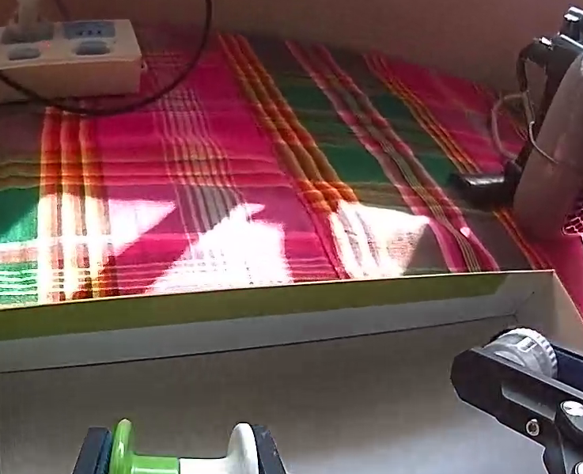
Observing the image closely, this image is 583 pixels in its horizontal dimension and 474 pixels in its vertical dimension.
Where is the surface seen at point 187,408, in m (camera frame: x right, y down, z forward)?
(-0.033, 0.055, 0.148)

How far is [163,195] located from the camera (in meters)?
0.220

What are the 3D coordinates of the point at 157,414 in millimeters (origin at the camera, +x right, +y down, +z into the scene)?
(-42, 56, 143)

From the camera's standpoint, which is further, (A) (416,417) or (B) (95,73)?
(B) (95,73)

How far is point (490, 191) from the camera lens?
31.6cm

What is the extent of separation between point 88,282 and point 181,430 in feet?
0.229

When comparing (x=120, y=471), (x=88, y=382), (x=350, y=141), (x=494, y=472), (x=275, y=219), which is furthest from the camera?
(x=350, y=141)

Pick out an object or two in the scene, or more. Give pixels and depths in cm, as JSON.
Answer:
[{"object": "white box", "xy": [334, 317], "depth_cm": 17.5}]

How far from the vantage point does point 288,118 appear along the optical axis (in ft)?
1.016

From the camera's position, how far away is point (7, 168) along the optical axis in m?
0.206

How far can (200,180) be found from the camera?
24.0cm

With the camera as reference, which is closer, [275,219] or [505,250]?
[275,219]

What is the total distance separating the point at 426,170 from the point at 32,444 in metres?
0.280

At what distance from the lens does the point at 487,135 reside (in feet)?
1.333

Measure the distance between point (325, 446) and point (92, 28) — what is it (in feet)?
0.957

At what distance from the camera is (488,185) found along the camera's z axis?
0.317 metres

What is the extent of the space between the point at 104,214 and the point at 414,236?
155 millimetres

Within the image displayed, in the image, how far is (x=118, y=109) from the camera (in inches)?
10.33
